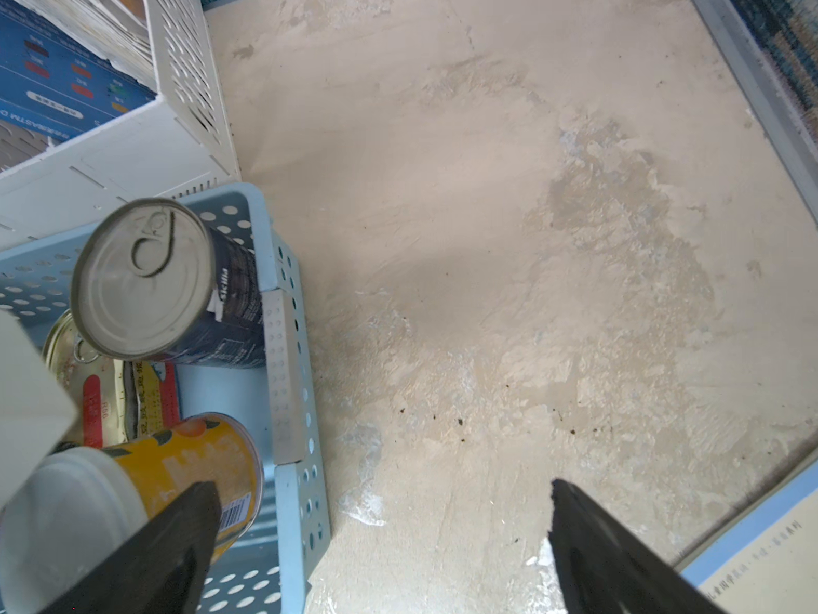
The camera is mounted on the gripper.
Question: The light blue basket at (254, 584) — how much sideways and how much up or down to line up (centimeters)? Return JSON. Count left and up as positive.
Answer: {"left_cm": 7.2, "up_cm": -12.9}

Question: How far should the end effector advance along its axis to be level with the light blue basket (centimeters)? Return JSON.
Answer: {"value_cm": 4.7}

